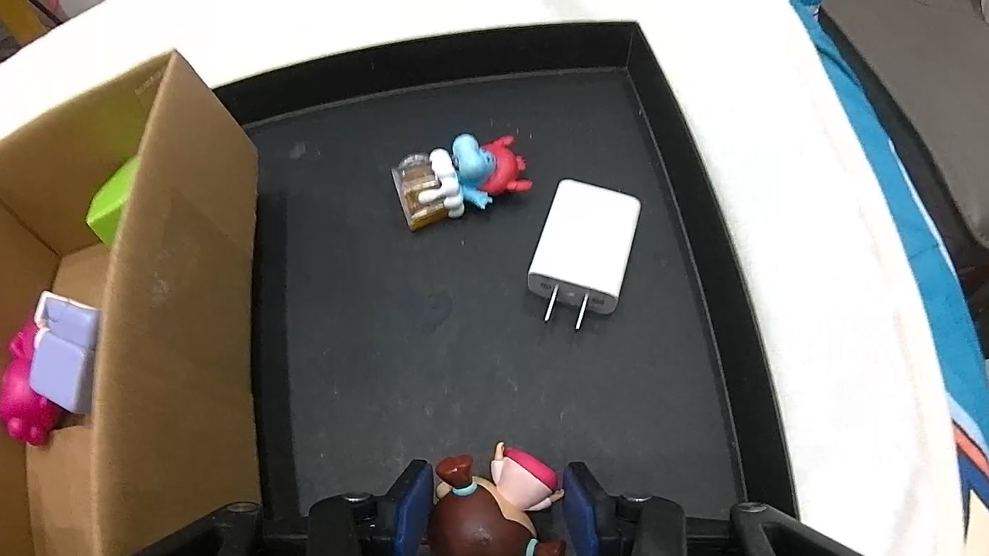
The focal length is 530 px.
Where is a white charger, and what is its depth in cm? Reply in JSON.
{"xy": [580, 260], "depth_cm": 20.4}
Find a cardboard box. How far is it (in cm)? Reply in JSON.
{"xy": [165, 449], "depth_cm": 13.0}
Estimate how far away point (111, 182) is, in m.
0.185
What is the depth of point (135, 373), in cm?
12.5
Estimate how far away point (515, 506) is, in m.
0.138
